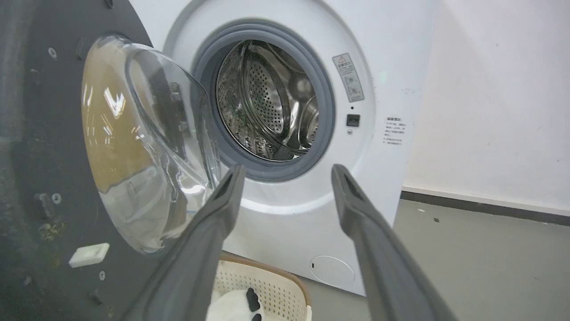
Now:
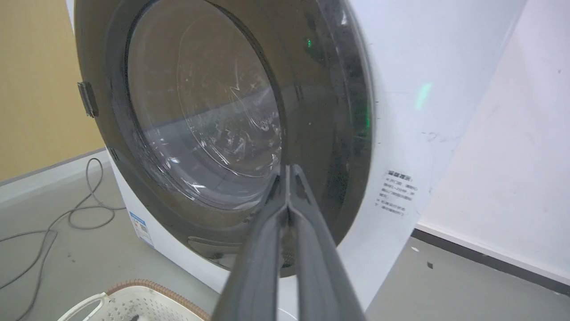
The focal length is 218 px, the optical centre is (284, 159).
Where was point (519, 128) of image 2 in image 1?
[479, 93]
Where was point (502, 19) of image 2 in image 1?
[427, 23]
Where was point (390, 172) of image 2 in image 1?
[388, 118]
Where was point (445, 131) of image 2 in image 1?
[413, 86]
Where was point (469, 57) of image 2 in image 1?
[415, 45]
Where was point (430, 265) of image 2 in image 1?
[436, 220]
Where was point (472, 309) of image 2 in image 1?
[478, 246]
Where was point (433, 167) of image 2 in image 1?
[411, 109]
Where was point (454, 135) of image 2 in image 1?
[418, 87]
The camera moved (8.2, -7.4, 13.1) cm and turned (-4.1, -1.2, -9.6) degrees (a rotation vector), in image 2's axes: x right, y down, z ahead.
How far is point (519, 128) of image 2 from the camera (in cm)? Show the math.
In image 1: (479, 93)
Lens distortion: too large to triangulate
Depth ≈ 51.8 cm
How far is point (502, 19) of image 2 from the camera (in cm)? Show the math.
In image 1: (427, 23)
Lens distortion: too large to triangulate
Depth ≈ 13.4 cm
